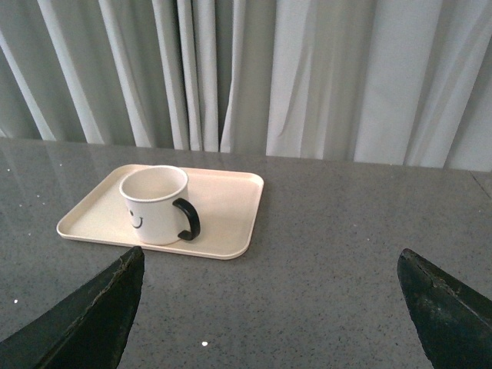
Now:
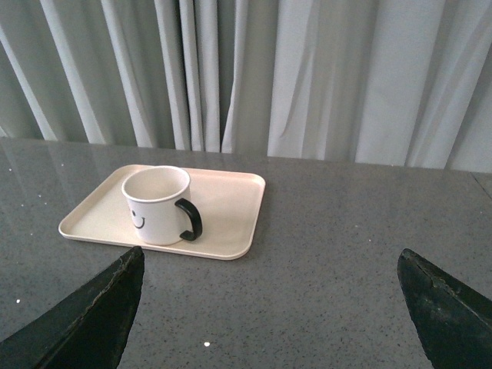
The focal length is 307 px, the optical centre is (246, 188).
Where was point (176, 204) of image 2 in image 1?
[174, 203]
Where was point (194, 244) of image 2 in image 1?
[192, 244]
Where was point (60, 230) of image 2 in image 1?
[58, 230]
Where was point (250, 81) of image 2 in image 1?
[249, 80]
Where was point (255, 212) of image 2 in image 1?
[253, 211]
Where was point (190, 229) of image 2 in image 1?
[188, 229]
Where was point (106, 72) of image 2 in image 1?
[104, 72]
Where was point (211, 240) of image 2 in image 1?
[209, 239]
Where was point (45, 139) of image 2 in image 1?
[44, 139]
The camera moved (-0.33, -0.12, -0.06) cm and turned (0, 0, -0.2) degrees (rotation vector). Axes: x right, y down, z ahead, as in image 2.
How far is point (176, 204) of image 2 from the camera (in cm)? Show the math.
In image 1: (174, 203)
Lens distortion: small
Without the rotation = (174, 203) rotated by (0, 0, 0.2) degrees = (174, 203)
Parallax in x = 174 − 176 = -2 px, too small to triangulate
Depth by eye ≈ 40.9 cm
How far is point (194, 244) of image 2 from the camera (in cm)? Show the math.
In image 1: (192, 244)
Lens distortion: small
Without the rotation = (192, 244) rotated by (0, 0, 0.2) degrees = (192, 244)
Parallax in x = 192 − 194 = -2 px, too small to triangulate
Depth by eye ≈ 44.7 cm
